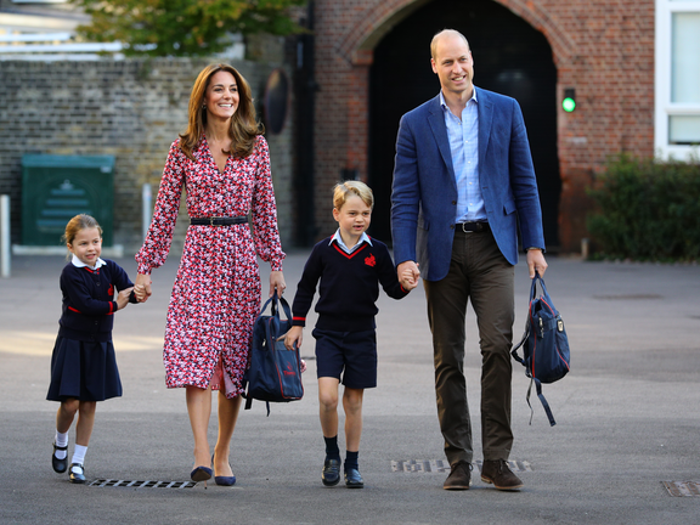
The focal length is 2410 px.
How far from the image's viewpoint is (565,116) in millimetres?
37556

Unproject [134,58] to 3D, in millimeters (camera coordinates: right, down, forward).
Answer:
(-3351, -3163, 37352)

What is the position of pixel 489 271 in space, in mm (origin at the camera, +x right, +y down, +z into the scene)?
(629, 41, 10872)

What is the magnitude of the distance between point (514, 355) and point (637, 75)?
26.8m

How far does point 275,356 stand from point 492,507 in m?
1.49

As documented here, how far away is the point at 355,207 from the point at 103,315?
4.55 feet

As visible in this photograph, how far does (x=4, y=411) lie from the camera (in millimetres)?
14689

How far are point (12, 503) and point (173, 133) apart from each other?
89.1 feet

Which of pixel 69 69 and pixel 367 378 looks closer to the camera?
pixel 367 378

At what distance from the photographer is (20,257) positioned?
120 feet

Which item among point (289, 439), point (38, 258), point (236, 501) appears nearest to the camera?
point (236, 501)

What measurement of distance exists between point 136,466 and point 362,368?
1567 mm

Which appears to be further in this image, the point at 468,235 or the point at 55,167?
the point at 55,167

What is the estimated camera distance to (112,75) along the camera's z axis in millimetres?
37412

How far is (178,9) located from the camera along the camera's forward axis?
36.0 meters

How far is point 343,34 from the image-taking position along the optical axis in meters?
39.9

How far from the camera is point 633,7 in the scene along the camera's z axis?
36688 mm

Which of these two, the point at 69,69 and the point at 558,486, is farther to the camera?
the point at 69,69

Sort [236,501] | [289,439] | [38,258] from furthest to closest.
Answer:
[38,258] > [289,439] > [236,501]

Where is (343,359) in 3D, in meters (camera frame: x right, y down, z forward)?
(-0.03, 0.44, 11.05)

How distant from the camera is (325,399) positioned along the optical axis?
1081cm

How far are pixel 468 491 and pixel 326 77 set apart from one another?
30076mm

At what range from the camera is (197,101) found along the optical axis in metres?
11.2
